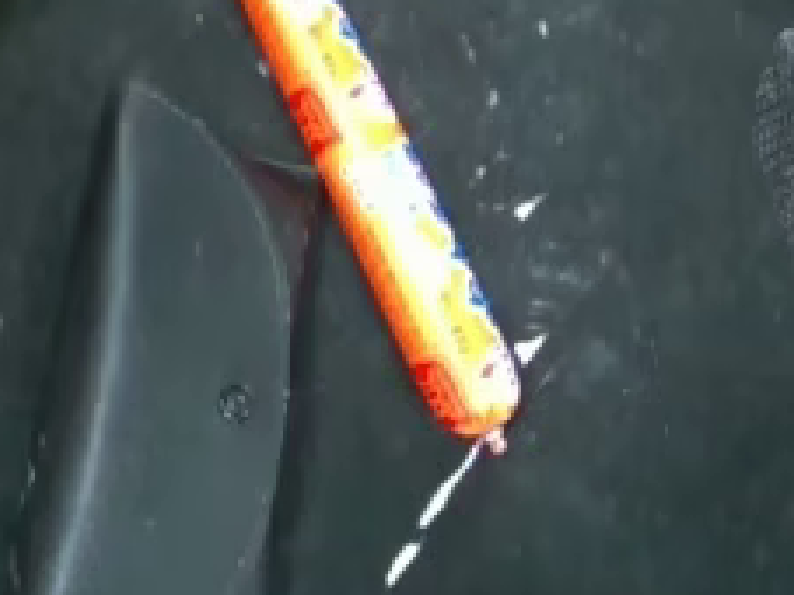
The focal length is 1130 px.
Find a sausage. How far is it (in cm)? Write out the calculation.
Position in the image: (376, 190)
Endpoints: (333, 209), (422, 167)
Span in pixels = √((422 - 333)² + (209 - 167)²) = 98 px
Real span ≈ 2.9 cm
Depth = focal length × real span / span in pixels = 1130 × 2.9 / 98 = 33.4 cm
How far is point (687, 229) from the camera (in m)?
0.369
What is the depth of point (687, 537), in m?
0.327
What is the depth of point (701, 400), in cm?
34.6
